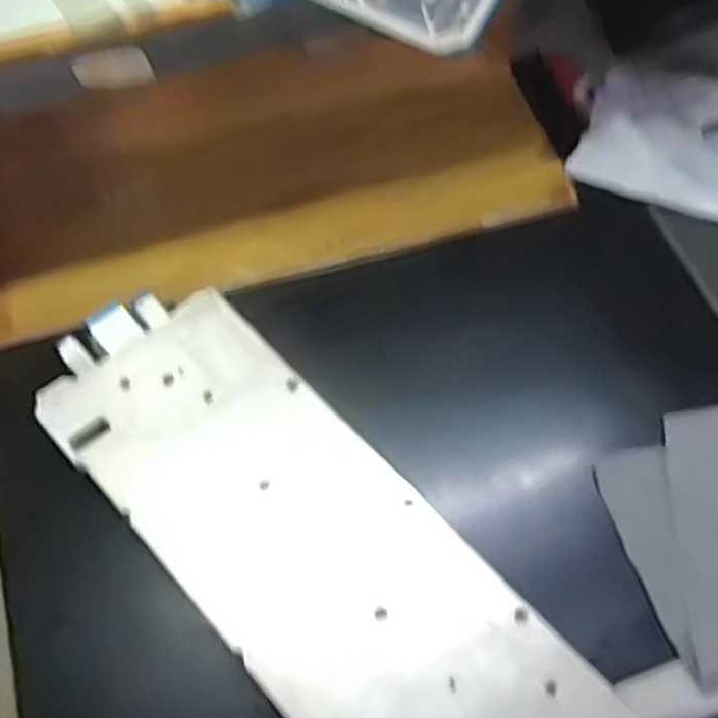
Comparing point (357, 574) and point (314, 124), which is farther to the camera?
point (314, 124)

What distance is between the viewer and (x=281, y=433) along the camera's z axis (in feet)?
1.479

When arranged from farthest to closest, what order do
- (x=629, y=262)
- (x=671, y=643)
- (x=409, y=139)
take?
1. (x=409, y=139)
2. (x=629, y=262)
3. (x=671, y=643)

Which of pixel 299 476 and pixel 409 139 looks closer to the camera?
pixel 299 476

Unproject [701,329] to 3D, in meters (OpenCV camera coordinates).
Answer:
(0.246, -0.021, 0.516)

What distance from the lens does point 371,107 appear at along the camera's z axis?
25.31 inches

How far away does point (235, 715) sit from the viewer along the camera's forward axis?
0.410 m

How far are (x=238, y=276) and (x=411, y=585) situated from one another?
0.830 feet

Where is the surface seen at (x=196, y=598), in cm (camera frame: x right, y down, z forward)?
(-8.4, 12.6, 40.0)

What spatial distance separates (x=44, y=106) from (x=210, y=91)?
12.1 centimetres

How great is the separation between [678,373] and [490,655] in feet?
0.851

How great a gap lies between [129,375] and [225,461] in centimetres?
8.4

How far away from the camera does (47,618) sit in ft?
1.436

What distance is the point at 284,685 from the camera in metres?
0.374

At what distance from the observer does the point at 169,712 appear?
0.411m

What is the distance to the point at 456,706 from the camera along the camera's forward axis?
1.189 ft

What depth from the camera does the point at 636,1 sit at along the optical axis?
2.211 feet

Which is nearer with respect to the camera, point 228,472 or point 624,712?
point 624,712

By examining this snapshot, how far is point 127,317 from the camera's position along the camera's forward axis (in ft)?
1.613

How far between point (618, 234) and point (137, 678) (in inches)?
17.18

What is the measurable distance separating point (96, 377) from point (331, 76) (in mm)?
321

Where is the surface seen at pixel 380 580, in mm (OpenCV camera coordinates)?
(12, 120, 401)

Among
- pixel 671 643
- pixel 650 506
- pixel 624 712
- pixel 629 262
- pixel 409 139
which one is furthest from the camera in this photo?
pixel 409 139
